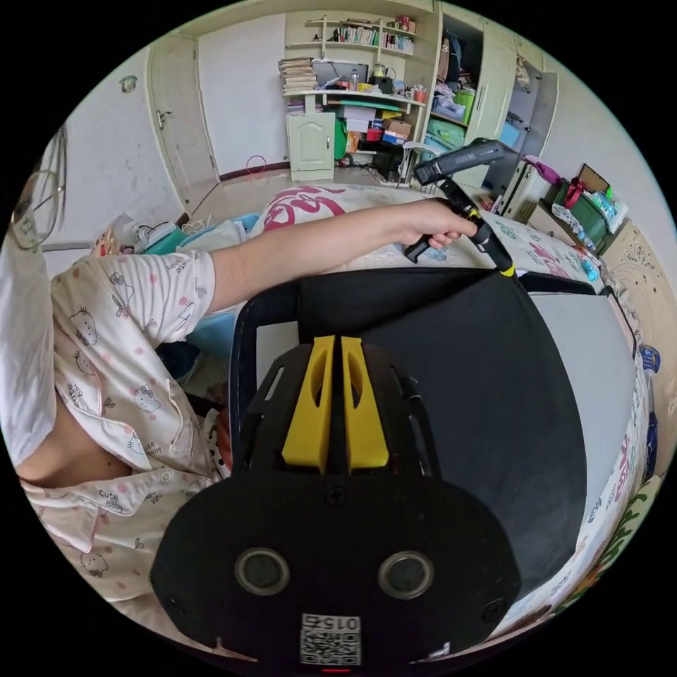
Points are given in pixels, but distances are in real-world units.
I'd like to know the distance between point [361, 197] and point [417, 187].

Estimated: 2276mm.

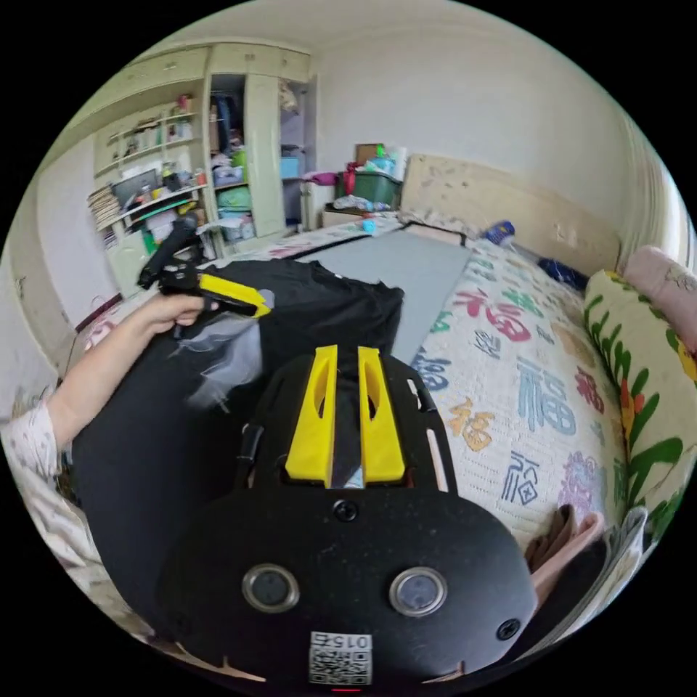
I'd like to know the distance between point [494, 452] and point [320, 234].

Estimated: 1275mm.

